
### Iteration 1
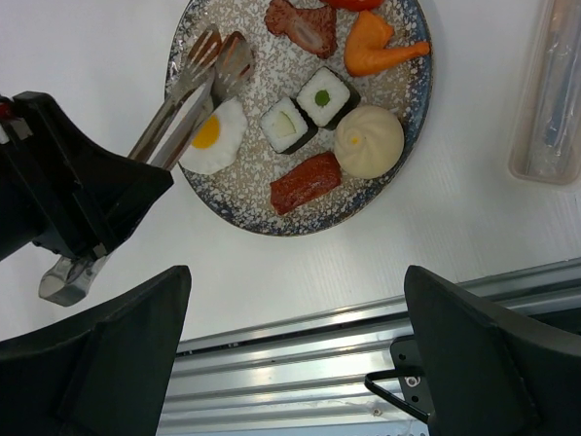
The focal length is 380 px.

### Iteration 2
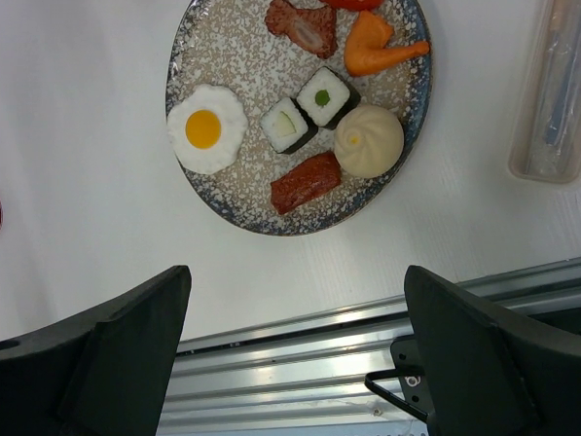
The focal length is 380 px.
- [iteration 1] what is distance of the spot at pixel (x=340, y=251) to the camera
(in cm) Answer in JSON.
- {"result_cm": 36.4}
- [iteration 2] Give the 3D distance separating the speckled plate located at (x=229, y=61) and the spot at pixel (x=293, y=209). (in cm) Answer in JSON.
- {"result_cm": 16.6}
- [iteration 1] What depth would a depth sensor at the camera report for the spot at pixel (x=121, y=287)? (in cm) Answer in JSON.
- {"result_cm": 49.8}
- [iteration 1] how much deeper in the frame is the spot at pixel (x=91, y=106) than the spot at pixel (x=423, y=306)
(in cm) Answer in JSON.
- {"result_cm": 36.3}
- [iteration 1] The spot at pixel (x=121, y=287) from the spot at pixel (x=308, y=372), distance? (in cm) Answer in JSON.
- {"result_cm": 27.2}
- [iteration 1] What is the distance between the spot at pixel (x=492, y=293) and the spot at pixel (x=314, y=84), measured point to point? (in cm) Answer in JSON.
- {"result_cm": 23.5}
